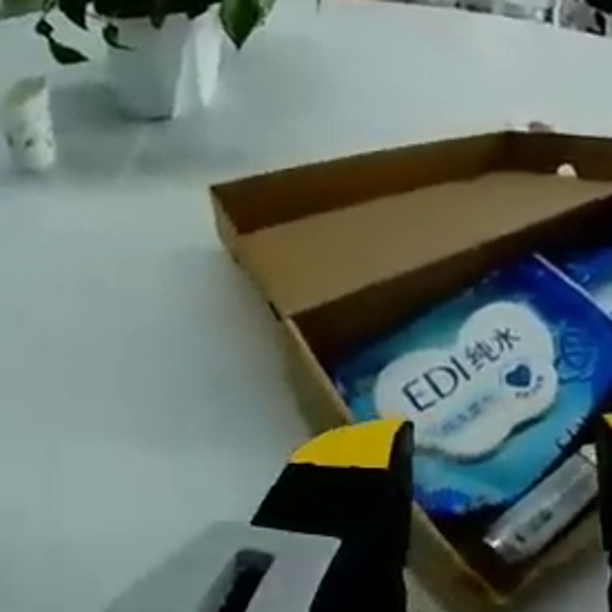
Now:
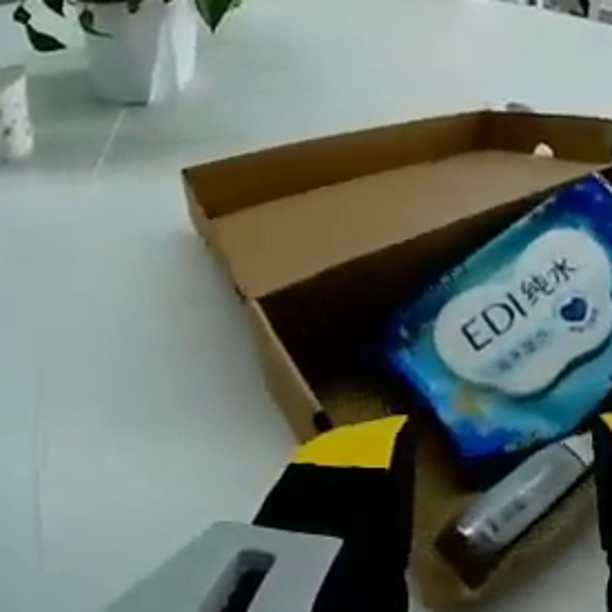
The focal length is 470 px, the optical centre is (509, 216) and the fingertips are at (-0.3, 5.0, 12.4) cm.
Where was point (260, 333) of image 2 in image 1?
[293, 350]
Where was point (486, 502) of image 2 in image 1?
[513, 514]
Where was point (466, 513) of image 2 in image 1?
[493, 525]
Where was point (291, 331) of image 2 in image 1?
[323, 348]
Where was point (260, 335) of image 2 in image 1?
[292, 352]
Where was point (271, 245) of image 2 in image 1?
[302, 262]
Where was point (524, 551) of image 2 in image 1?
[551, 562]
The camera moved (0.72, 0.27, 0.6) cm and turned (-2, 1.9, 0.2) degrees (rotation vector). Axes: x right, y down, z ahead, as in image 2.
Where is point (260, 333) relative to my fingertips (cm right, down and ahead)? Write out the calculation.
Same point in image 1: (293, 350)
Lens distortion: too large to triangulate
Estimated depth ≈ 18.1 cm
Right of the camera ≈ -10.9 cm
Down from the camera ≈ 5.2 cm
From the fingertips = (right, down, depth) − fingertips = (-10.9, 5.2, 18.1) − (-0.3, 5.0, 12.4) = (-10.6, 0.2, 5.7) cm
Between the fingers? no
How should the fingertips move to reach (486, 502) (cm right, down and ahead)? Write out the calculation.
Same point in image 1: (513, 514)
Lens distortion: too large to triangulate
Estimated depth ≈ 19.9 cm
Right of the camera ≈ -1.1 cm
Down from the camera ≈ 14.0 cm
From the fingertips = (right, down, depth) − fingertips = (-1.1, 14.0, 19.9) − (-0.3, 5.0, 12.4) = (-0.8, 9.0, 7.5) cm
Between the fingers? no
